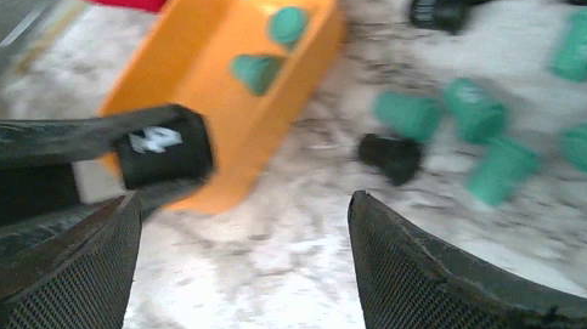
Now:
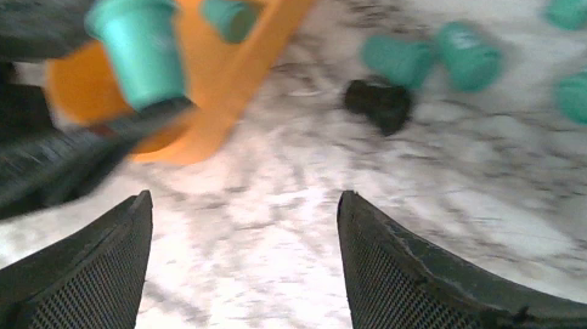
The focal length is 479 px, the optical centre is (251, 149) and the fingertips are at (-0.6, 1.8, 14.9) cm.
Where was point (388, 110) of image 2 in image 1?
[398, 161]
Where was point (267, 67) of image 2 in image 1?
[289, 122]
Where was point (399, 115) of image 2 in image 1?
[409, 166]
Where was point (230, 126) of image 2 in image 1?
[254, 177]
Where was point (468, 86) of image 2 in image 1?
[475, 138]
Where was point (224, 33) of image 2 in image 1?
[249, 87]
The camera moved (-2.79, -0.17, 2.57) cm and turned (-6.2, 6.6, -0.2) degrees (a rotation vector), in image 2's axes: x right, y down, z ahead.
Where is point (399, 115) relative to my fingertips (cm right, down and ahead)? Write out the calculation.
In image 1: (409, 166)
Lens distortion: small
Corrected for the turn = (409, 166) rotated by (6.2, -6.6, 0.2) degrees = (350, 115)
Shift in x = 350 − 399 = -49 px
Pixels from centre = 350 − 251 = 99 px
Depth = (focal length × move right − pixels from centre × move ahead) ÷ shift = (479 × (-2.79) − 99 × 2.57) ÷ (-49) = (-1336.41 − 254.43) ÷ (-49) = -1590.84 ÷ (-49) = 32.5 cm
Right of the camera = (x − centre x) × depth ÷ focal length = (399 − 251) × 32.5 ÷ 479 = 10.0 cm
Down from the camera = (y − centre y) × depth ÷ focal length = (115 − 149) × 32.5 ÷ 479 = -2.3 cm
Offset = (right, down, depth) − fingertips = (10.0, -2.3, 32.5) − (-0.6, 1.8, 14.9) = (10.6, -4.1, 17.6) cm
Between the fingers? no
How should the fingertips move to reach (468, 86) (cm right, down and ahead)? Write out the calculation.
In image 1: (475, 138)
Lens distortion: small
Corrected for the turn = (475, 138) rotated by (6.2, -6.6, 0.2) degrees = (412, 88)
Shift in x = 412 − 468 = -56 px
Pixels from centre = 412 − 251 = 161 px
Depth = (focal length × move right − pixels from centre × move ahead) ÷ shift = (479 × (-2.79) − 161 × 2.57) ÷ (-56) = (-1336.41 − 413.77) ÷ (-56) = -1750.18 ÷ (-56) = 31.3 cm
Right of the camera = (x − centre x) × depth ÷ focal length = (468 − 251) × 31.3 ÷ 479 = 14.2 cm
Down from the camera = (y − centre y) × depth ÷ focal length = (86 − 149) × 31.3 ÷ 479 = -4.1 cm
Offset = (right, down, depth) − fingertips = (14.2, -4.1, 31.3) − (-0.6, 1.8, 14.9) = (14.8, -5.9, 16.4) cm
Between the fingers? no
